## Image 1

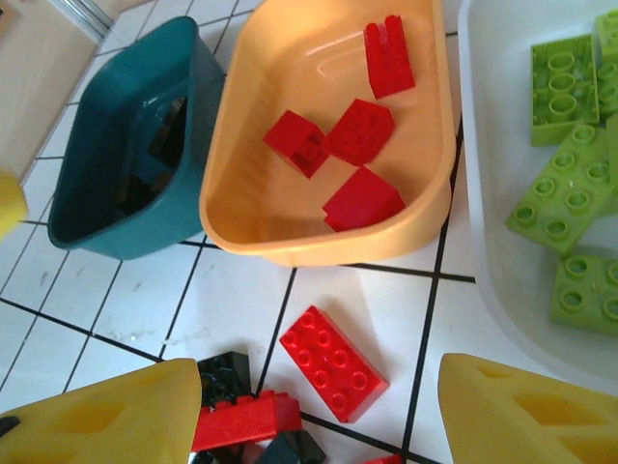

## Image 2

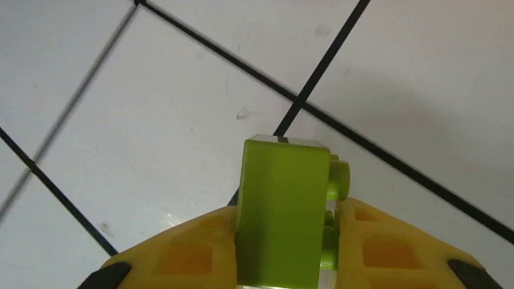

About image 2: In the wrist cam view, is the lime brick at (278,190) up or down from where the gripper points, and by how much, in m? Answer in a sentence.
I'd say 0.025 m up.
